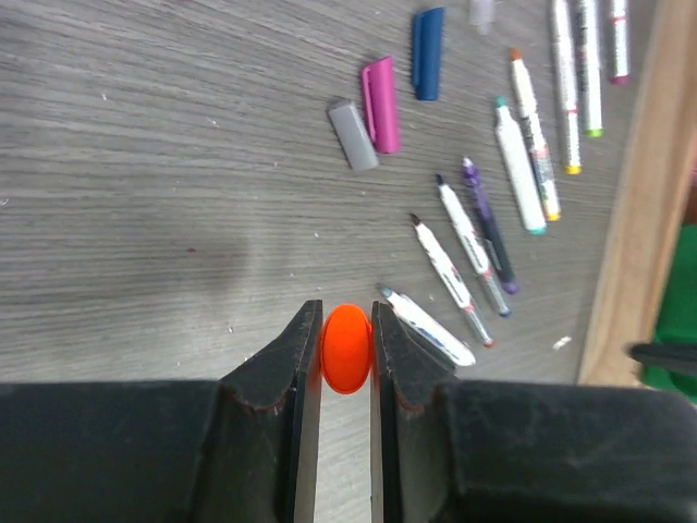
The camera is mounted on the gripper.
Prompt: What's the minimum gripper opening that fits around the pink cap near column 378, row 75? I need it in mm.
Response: Approx. 14 mm.

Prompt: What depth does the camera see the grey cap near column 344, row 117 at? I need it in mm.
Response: Approx. 180 mm.

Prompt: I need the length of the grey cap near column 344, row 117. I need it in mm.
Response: Approx. 32 mm.

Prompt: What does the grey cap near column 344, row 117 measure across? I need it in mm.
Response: Approx. 12 mm.

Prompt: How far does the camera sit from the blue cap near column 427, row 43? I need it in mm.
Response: Approx. 201 mm.

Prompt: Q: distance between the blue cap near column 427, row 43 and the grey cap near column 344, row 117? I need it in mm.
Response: Approx. 62 mm.

